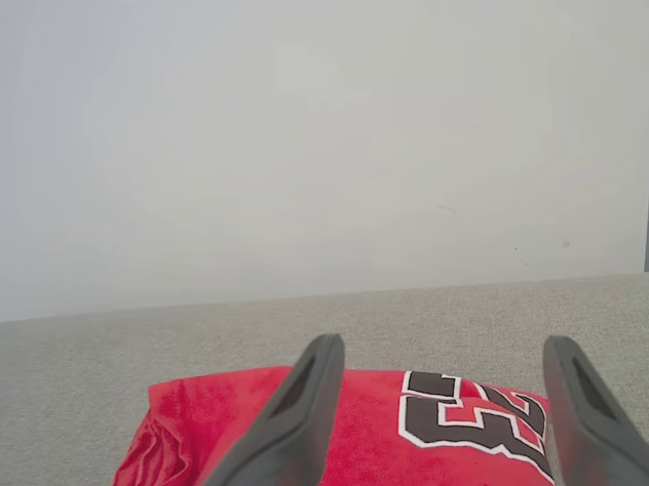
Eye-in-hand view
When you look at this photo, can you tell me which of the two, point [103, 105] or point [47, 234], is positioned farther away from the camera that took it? point [47, 234]
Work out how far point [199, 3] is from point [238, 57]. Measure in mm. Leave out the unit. 69
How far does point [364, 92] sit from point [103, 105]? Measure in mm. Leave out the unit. 337
